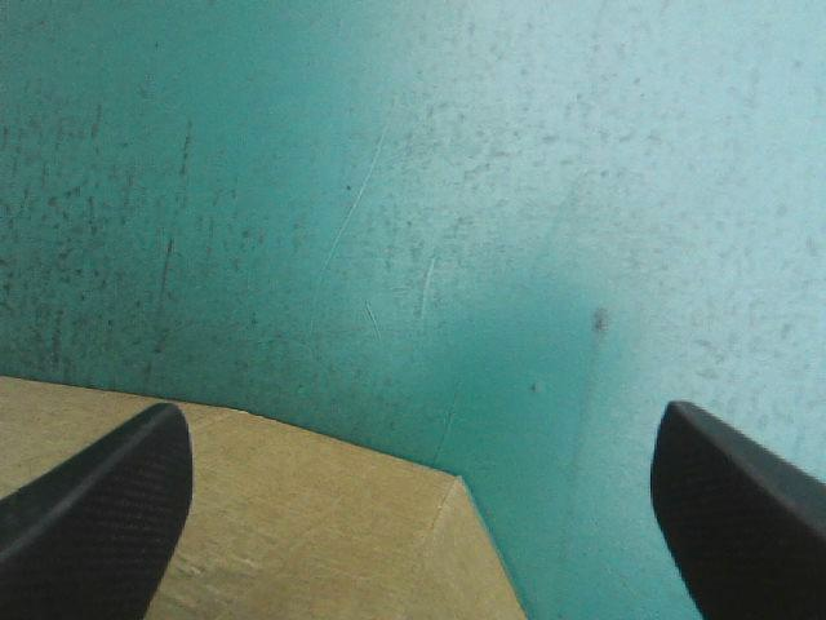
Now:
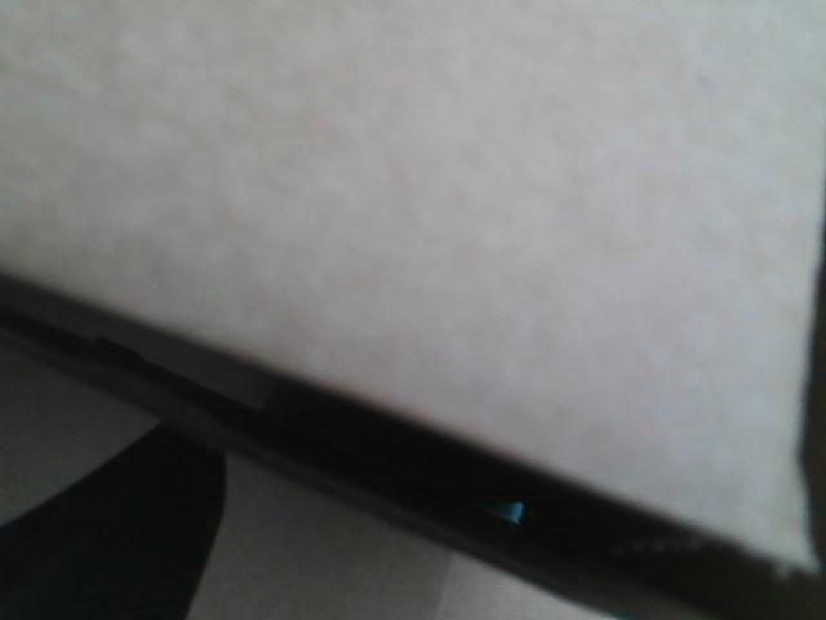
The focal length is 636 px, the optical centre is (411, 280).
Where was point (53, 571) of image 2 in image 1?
on the gripper
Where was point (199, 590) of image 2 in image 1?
on the gripper
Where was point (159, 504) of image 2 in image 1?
on the gripper
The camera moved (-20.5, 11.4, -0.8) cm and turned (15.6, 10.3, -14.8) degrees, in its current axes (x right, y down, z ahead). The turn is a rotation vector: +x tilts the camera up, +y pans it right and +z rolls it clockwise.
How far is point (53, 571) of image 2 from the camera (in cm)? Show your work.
Match in image 1: it moves with the camera, so can't triangulate
Estimated depth ~ 6.8 cm
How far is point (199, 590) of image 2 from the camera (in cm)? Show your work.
Match in image 1: it moves with the camera, so can't triangulate
Estimated depth ~ 10.1 cm
